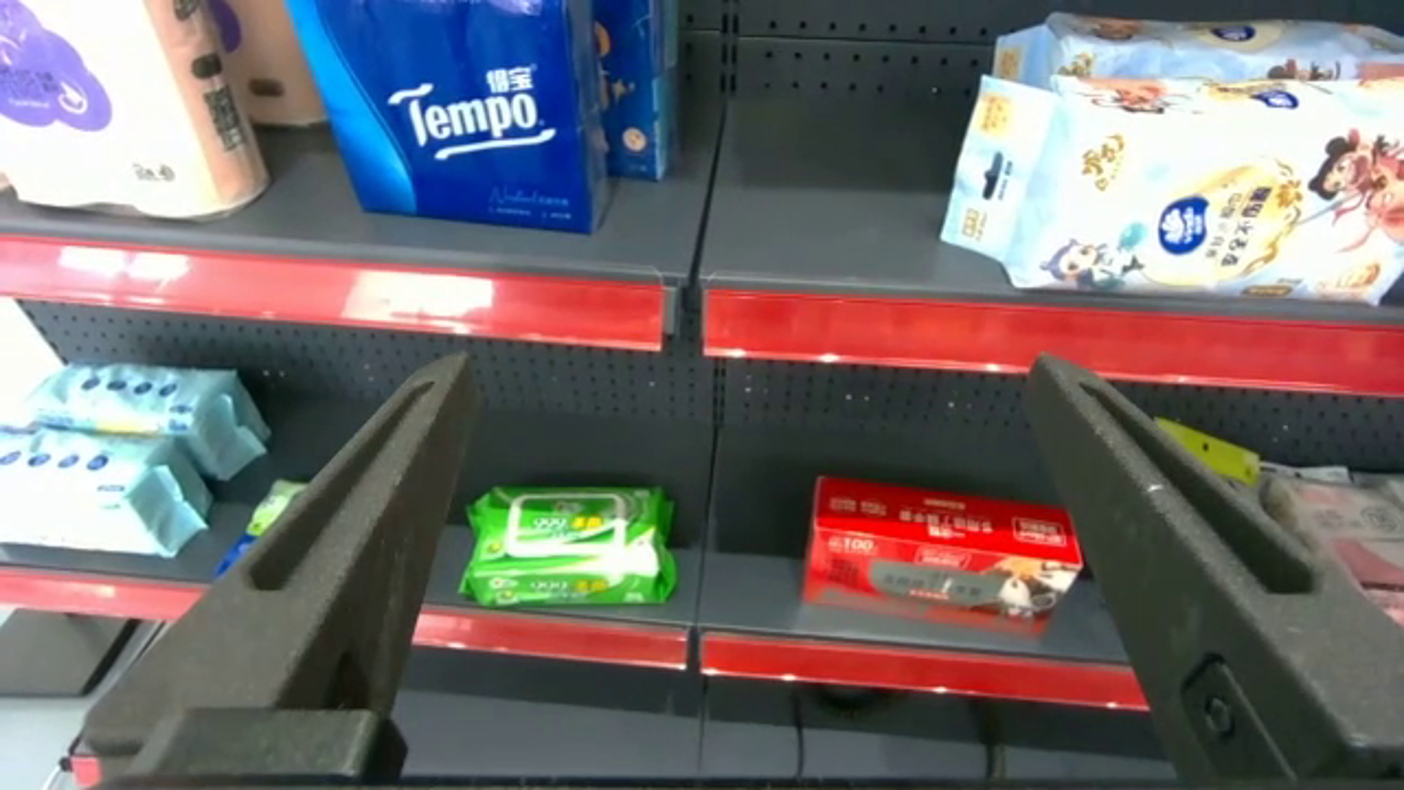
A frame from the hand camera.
Straight-line distance, the tissue pack near column 455, row 80 to the red box near column 953, row 558: 53.6 cm.
The longest side of the red box is approximately 23.2 cm.
Between the tissue pack near column 455, row 80 and the red box, the one lying at greater depth is the red box.
